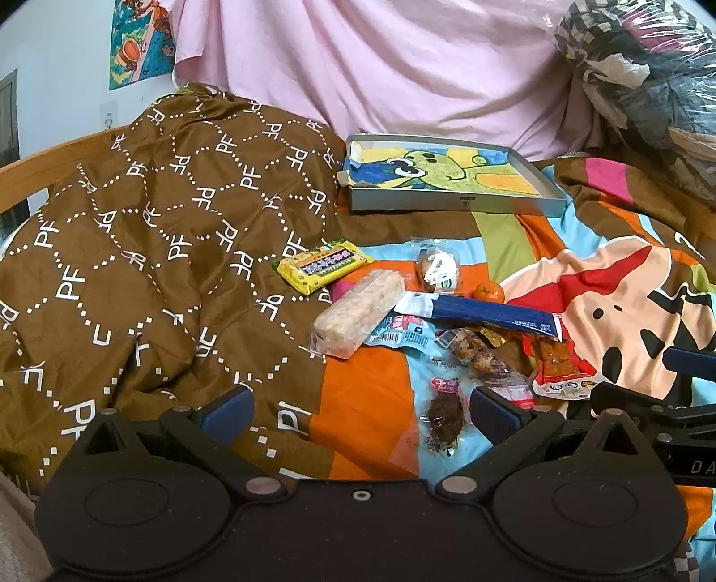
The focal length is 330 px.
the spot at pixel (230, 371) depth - 250 mm.
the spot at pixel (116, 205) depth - 279 mm.
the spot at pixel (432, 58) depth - 523 mm.
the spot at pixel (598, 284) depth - 361 mm.
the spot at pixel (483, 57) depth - 524 mm.
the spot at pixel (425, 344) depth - 294 mm.
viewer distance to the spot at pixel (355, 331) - 273 mm.
